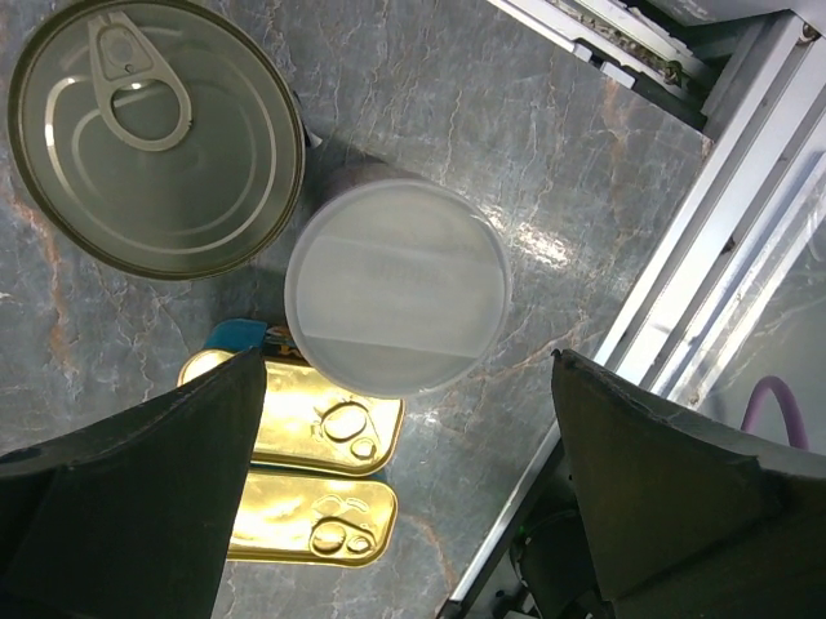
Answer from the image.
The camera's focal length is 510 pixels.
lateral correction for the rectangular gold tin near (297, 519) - left
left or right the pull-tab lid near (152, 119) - left
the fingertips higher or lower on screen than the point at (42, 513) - higher
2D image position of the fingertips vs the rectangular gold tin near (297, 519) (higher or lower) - higher
